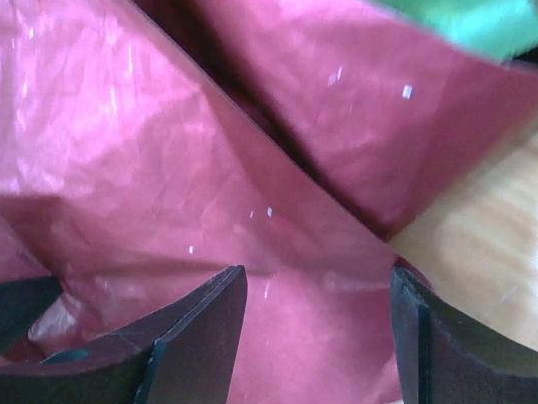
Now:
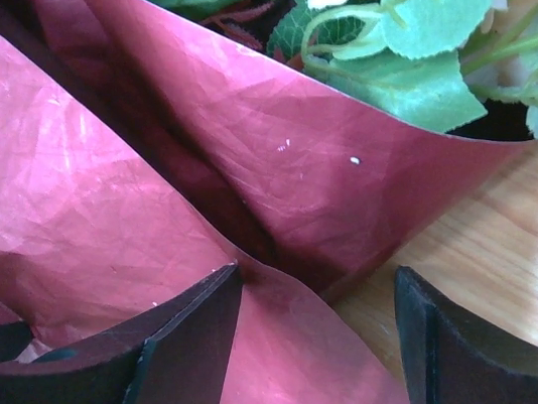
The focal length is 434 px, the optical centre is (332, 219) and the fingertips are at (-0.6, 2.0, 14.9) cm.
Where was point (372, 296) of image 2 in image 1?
[407, 247]
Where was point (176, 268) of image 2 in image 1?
[214, 212]
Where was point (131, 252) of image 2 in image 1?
[171, 195]
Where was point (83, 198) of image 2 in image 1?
[126, 138]
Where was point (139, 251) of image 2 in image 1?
[179, 194]
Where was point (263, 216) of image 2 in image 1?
[309, 152]
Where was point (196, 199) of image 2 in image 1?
[240, 140]
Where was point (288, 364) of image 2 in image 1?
[321, 313]
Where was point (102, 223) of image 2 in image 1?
[144, 163]
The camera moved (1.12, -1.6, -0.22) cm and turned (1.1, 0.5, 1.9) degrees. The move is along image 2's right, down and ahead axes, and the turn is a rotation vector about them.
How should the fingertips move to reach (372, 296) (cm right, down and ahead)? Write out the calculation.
Same point in image 1: (407, 247)
Lens distortion: small
Without the rotation = (407, 247) rotated by (-1.1, -0.5, -1.9) degrees = (404, 253)
Disparity in y = 253 − 296 = -43 px
Pixels from centre = 253 − 219 = 34 px
Depth = (focal length × move down − pixels from centre × move ahead) ÷ disparity = (434 × (-1.6) − 34 × (-0.22)) ÷ (-43) = (-694.4 − (-7.48)) ÷ (-43) = -686.92 ÷ (-43) = 16.0 cm
Right of the camera = (x − centre x) × depth ÷ focal length = (372 − 332) × 16.0 ÷ 434 = 1.5 cm
Down from the camera = (y − centre y) × depth ÷ focal length = (296 − 219) × 16.0 ÷ 434 = 2.8 cm
Offset = (right, down, depth) − fingertips = (1.5, 2.8, 16.0) − (-0.6, 2.0, 14.9) = (2.1, 0.8, 1.1) cm
Between the fingers? maybe
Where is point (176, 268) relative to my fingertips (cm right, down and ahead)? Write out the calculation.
Same point in image 1: (214, 212)
Lens distortion: small
Without the rotation = (214, 212) rotated by (-1.1, -0.5, -1.9) degrees = (210, 224)
Disparity in y = 224 − 268 = -44 px
Pixels from centre = 224 − 219 = 5 px
Depth = (focal length × move down − pixels from centre × move ahead) ÷ disparity = (434 × (-1.6) − 5 × (-0.22)) ÷ (-44) = (-694.4 − (-1.1)) ÷ (-44) = -693.3 ÷ (-44) = 15.8 cm
Right of the camera = (x − centre x) × depth ÷ focal length = (176 − 332) × 15.8 ÷ 434 = -5.7 cm
Down from the camera = (y − centre y) × depth ÷ focal length = (268 − 219) × 15.8 ÷ 434 = 1.8 cm
Offset = (right, down, depth) − fingertips = (-5.7, 1.8, 15.8) − (-0.6, 2.0, 14.9) = (-5.1, -0.2, 0.9) cm
Between the fingers? no
